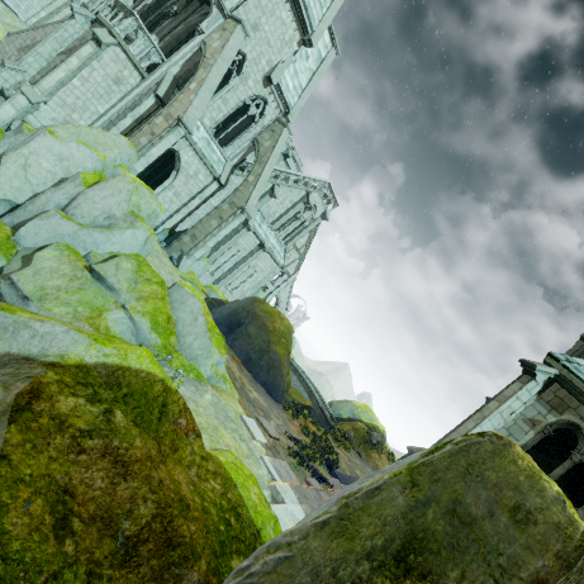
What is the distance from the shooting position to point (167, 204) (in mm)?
27475

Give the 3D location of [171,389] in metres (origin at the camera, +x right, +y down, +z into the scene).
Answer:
(-1.32, 1.08, 4.38)

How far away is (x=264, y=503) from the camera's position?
15.8 ft

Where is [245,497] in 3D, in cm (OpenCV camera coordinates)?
(-54, 236, 451)

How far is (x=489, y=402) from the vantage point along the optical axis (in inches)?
471

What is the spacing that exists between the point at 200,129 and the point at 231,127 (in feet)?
7.95

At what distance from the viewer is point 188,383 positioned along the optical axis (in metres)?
12.3

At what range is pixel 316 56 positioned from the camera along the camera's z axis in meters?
29.3

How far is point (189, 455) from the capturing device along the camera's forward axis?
4.09 metres

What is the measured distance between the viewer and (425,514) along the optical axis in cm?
176

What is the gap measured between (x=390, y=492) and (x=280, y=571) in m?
0.61

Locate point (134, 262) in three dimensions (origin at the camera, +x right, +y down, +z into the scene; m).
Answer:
(-5.72, -1.02, 14.76)

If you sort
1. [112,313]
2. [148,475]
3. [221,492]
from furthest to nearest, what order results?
[112,313], [221,492], [148,475]

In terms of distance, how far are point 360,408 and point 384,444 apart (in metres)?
4.25

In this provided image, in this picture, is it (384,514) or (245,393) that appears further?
(245,393)

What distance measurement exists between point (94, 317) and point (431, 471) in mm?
13092

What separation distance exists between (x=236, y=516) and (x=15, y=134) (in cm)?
2052

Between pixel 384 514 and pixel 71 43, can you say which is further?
pixel 71 43

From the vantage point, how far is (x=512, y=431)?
11.5 metres

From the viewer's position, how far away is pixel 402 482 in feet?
6.07

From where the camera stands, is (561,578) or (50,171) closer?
(561,578)

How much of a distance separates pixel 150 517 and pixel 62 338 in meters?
1.97

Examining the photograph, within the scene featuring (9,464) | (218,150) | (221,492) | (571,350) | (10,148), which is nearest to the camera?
(9,464)
